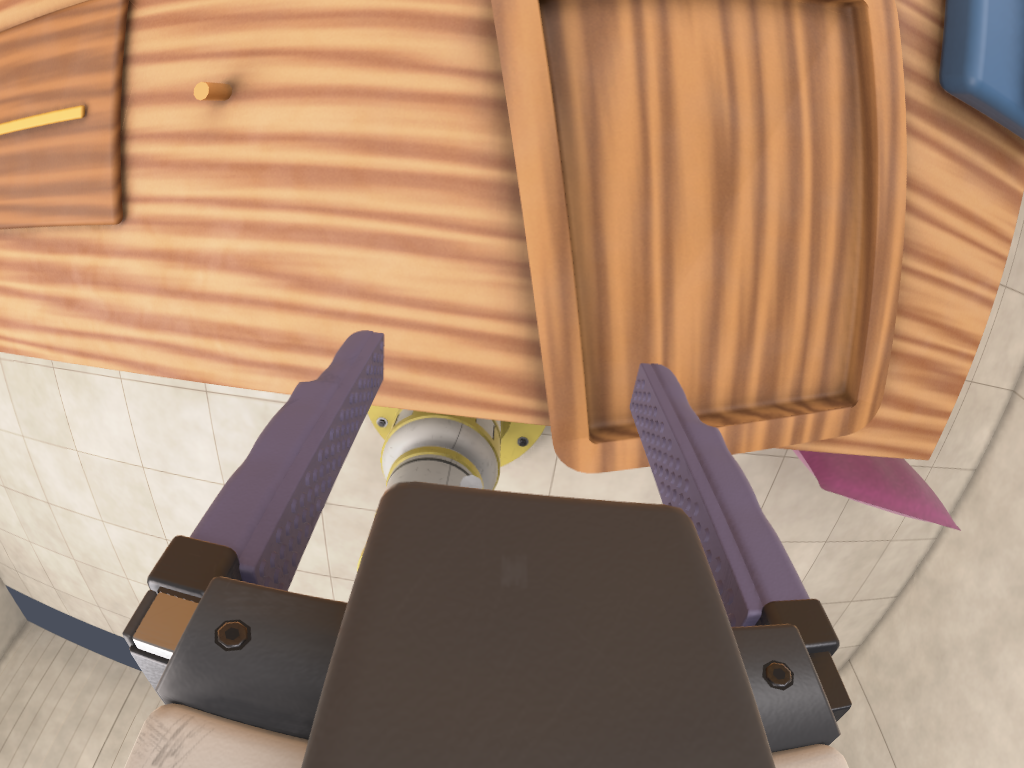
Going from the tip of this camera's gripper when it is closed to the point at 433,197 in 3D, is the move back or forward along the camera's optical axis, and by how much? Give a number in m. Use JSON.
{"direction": "forward", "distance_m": 0.148}

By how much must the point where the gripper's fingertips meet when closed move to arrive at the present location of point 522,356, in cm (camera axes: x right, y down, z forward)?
(0.8, -1.5, 19.6)

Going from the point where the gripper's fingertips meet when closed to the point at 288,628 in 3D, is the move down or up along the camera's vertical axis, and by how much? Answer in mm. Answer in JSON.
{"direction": "down", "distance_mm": 33}

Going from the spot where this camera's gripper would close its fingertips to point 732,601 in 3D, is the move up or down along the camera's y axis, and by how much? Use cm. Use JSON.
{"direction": "down", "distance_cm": 4.3}

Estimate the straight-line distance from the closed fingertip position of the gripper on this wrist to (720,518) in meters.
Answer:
0.087

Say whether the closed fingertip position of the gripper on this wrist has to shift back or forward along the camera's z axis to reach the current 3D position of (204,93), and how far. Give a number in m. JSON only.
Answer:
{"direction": "forward", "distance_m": 0.086}

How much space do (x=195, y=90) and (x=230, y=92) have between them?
0.030 metres

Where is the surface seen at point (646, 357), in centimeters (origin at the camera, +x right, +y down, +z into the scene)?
(9.3, -1.8, 35.9)

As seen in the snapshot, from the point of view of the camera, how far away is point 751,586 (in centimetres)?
8.3

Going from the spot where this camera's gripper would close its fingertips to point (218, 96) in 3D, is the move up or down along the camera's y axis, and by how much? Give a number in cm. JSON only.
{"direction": "up", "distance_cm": 17.8}

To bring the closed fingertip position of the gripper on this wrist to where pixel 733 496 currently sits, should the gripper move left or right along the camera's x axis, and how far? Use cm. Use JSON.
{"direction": "right", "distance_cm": 4.8}

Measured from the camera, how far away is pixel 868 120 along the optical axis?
0.267 metres

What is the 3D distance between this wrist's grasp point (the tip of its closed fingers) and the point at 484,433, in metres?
0.718

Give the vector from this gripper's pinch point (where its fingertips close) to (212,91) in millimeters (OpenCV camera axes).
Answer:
(-184, -176, 90)

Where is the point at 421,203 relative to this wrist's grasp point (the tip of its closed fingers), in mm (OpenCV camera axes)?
(-56, -109, 150)

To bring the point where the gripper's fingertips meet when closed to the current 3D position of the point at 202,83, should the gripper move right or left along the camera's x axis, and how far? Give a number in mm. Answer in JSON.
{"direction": "left", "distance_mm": 189}

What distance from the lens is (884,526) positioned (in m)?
1.390

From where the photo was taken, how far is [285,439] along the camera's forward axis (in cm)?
10.5
